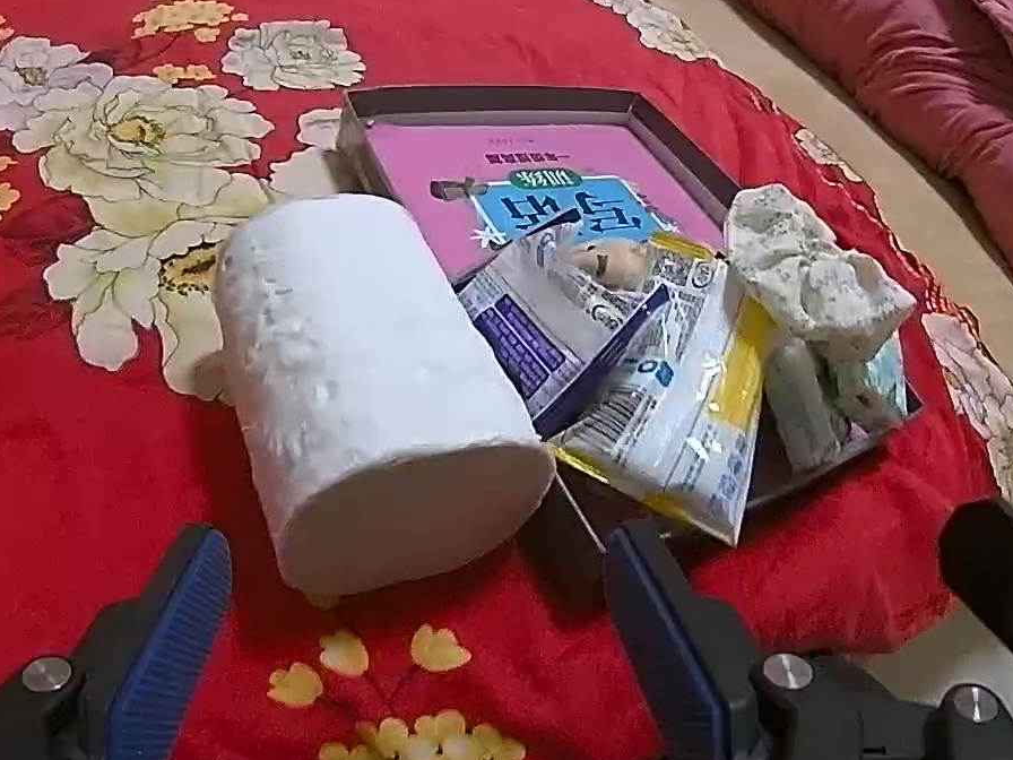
- Measure the width of the white paper roll from the image.
- approx. 8.3 cm
- What's the span of the white paper roll along its longest direction?
- approx. 14.2 cm
- What is the depth value of the white paper roll?
- approx. 18.4 cm
